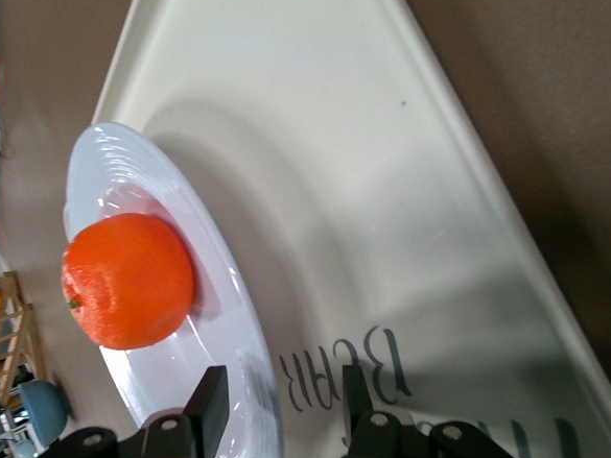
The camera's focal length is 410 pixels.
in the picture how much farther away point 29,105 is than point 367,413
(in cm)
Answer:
30.5
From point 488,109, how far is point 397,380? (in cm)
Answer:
9.9
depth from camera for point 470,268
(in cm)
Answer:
11.7
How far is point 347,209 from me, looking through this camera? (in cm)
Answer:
14.5
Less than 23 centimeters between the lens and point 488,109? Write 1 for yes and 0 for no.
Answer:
1
